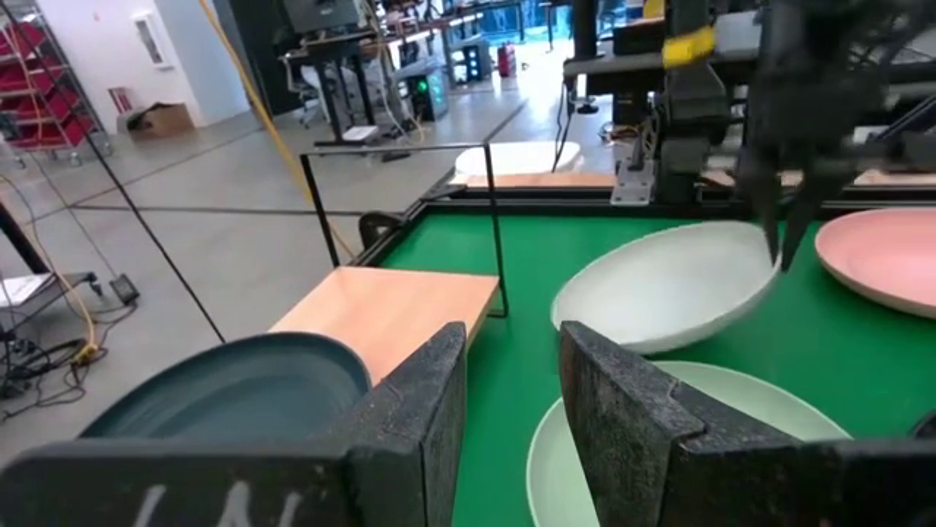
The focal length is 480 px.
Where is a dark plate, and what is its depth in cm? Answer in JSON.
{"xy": [261, 390], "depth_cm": 34.8}
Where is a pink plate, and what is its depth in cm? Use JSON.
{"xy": [875, 246], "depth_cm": 49.4}
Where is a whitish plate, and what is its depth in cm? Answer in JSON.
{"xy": [658, 294], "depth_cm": 45.6}
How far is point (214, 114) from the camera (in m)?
5.585
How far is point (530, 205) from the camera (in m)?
0.694
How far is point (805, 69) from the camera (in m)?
0.310
